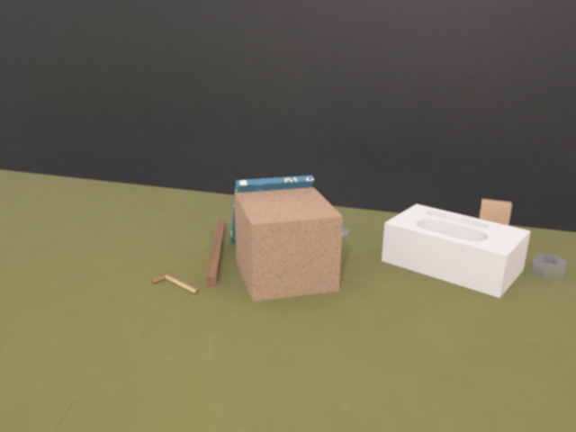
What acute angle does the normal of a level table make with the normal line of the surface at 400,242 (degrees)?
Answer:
90
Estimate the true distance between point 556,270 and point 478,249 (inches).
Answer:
4
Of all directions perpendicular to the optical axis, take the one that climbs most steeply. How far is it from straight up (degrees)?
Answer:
21
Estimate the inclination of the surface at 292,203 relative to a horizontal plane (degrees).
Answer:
0
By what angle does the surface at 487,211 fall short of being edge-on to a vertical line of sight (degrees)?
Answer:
0
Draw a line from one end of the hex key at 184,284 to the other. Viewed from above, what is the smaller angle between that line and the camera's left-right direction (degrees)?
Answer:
41
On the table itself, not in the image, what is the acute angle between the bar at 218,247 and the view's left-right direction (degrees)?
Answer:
87
